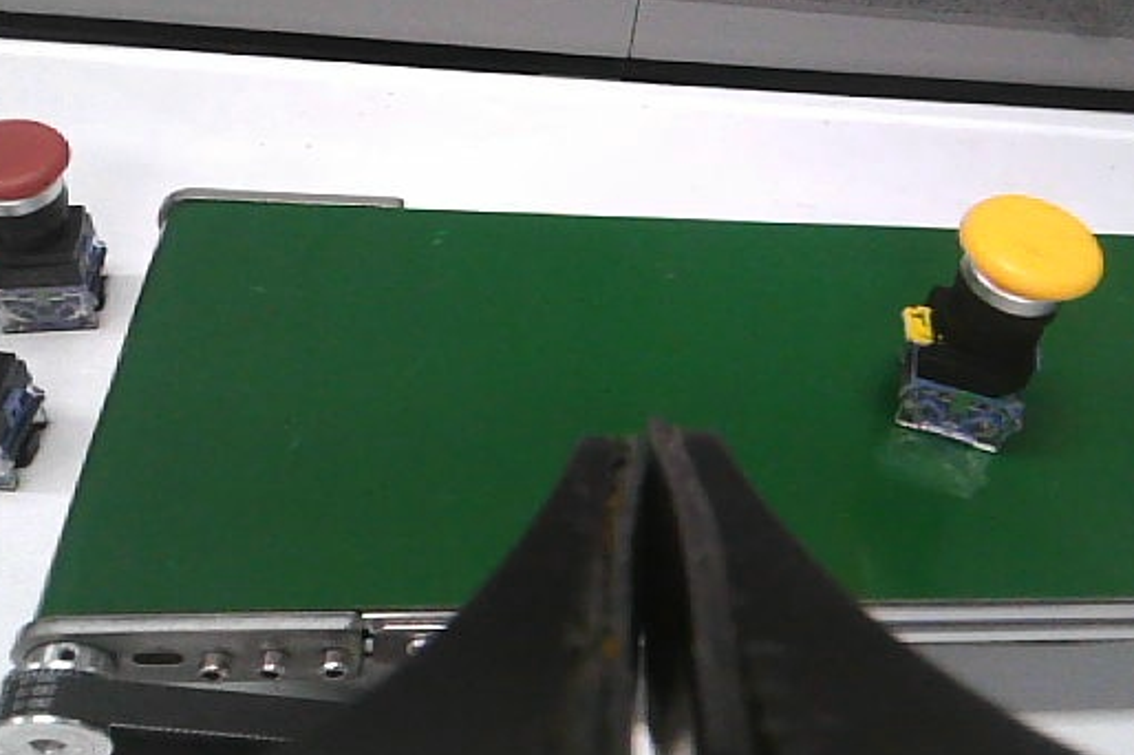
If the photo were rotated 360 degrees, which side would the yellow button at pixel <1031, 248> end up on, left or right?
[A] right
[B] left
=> [A]
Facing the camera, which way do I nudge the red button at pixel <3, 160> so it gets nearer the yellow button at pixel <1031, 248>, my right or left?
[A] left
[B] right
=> [A]
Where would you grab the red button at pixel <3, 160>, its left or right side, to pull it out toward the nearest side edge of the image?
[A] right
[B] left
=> [B]
